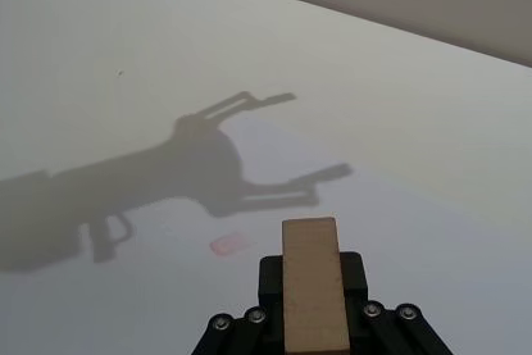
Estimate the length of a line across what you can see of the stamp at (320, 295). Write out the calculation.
Physical size: about 1.8 cm
Endpoints: (282, 297), (343, 294)
Size in pixels = sqrt((343 - 282)^2 + (297 - 294)^2) = 61 px
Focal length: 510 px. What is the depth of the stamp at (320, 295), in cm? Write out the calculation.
Depth = focal length * physical size / size in pixels = 510 * 1.8 / 61 = 15.0 cm
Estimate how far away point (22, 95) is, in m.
0.377
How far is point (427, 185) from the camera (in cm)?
29.1
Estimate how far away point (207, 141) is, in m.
0.328
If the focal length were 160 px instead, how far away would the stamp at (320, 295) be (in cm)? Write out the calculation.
Depth = focal length * physical size / size in pixels = 160 * 1.8 / 61 = 4.7 cm
